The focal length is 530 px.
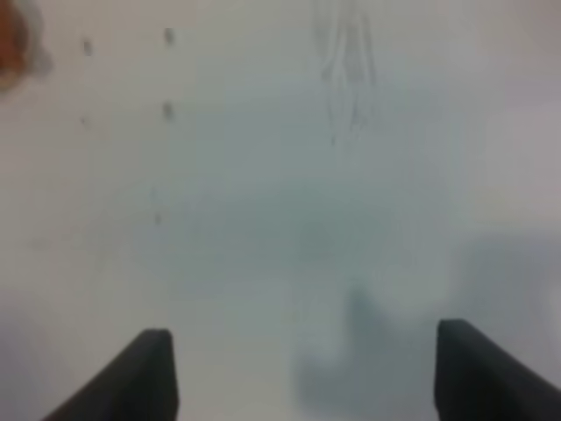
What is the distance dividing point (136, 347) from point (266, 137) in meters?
0.322

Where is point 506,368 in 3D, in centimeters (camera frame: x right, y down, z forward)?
(3.9, 2.7, 9.4)

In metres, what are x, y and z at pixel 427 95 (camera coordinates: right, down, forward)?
(0.115, -0.093, 0.427)

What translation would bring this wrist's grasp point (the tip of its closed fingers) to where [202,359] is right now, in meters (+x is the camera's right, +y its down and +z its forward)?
(-0.053, 0.063, 0.220)

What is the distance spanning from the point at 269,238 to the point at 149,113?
150 mm

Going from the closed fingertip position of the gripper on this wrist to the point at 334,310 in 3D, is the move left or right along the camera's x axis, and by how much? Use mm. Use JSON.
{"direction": "right", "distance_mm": 32}

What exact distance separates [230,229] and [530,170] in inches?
8.75

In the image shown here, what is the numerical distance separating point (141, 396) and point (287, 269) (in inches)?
10.68

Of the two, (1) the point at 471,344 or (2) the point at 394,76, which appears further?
(2) the point at 394,76

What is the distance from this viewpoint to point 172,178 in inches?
15.93

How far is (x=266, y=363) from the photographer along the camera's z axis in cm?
33.7

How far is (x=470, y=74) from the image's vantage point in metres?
0.434

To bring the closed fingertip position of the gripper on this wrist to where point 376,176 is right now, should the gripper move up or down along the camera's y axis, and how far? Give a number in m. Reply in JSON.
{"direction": "up", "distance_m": 0.056}

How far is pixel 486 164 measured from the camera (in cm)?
39.6

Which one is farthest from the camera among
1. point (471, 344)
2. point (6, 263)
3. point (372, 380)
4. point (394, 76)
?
point (394, 76)

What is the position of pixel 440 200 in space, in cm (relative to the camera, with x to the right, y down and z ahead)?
(11.3, -0.8, 38.4)

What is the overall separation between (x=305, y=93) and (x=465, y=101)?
0.126 metres

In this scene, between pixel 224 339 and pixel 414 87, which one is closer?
pixel 224 339

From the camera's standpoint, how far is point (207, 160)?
0.411 meters

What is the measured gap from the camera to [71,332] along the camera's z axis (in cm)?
35.3

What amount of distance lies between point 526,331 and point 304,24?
301 mm

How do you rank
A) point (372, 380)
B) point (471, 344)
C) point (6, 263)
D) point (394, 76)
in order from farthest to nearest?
point (394, 76) → point (6, 263) → point (372, 380) → point (471, 344)

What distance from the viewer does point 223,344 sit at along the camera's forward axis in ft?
1.128

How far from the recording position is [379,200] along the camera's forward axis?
1.270 ft

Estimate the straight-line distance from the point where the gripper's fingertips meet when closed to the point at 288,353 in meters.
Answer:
0.227

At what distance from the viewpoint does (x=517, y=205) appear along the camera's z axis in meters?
0.380
